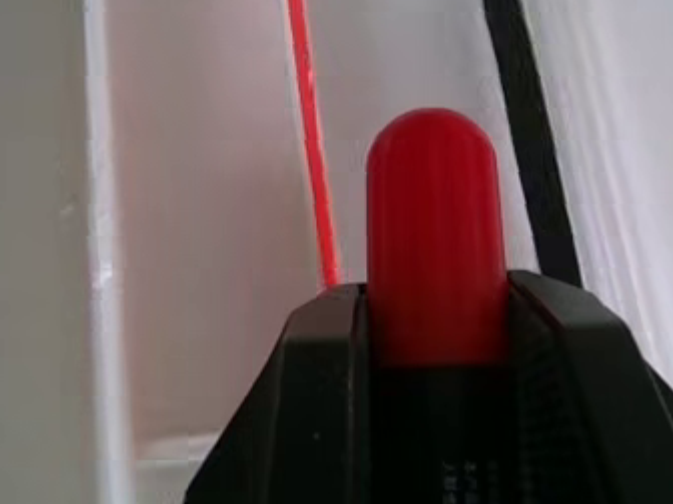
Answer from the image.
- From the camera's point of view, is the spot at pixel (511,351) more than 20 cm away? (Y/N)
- N
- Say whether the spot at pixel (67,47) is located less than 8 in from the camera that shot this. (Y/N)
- Y
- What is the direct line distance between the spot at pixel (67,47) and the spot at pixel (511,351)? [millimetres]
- 114 mm
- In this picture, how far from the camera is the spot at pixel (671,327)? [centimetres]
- 14.5 cm
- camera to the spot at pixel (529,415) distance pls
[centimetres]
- 8.0 cm
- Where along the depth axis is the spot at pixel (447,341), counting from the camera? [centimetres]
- 8.6 cm
